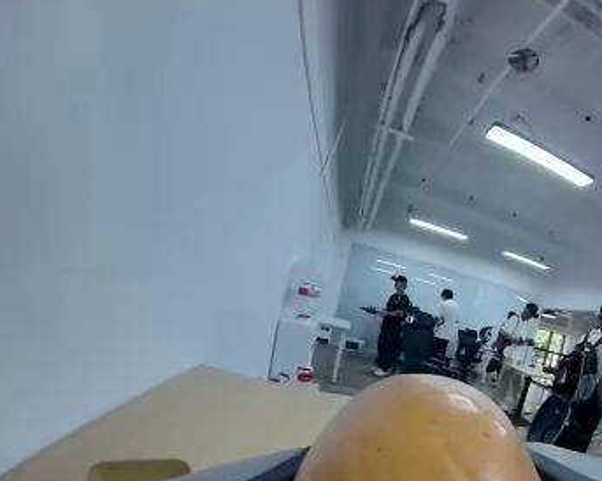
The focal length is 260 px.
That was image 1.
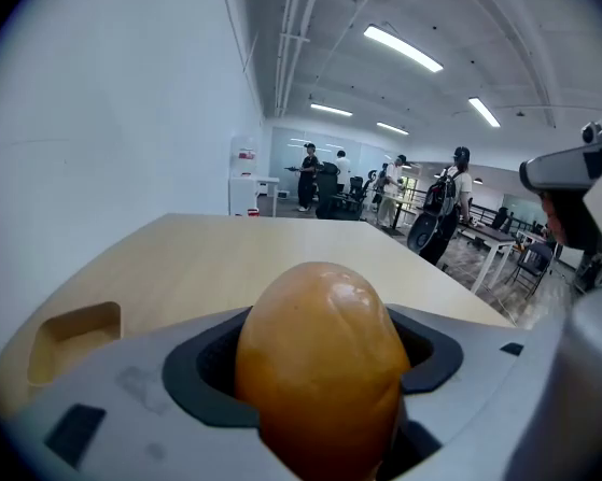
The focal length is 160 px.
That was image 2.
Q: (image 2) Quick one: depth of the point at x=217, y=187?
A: Around 1.33 m
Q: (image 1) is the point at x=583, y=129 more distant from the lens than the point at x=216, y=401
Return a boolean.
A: True
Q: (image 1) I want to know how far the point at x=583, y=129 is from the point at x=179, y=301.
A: Around 3.59 m
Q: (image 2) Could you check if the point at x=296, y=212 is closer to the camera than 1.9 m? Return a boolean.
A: False
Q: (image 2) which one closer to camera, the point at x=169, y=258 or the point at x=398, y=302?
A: The point at x=398, y=302
